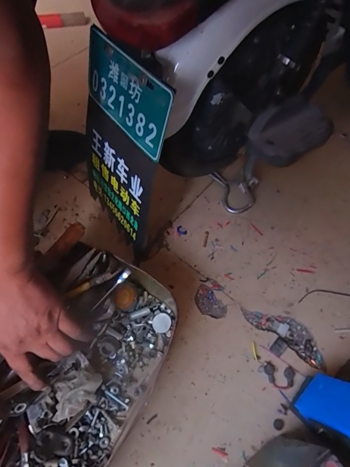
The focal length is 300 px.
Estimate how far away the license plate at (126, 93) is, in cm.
39.9
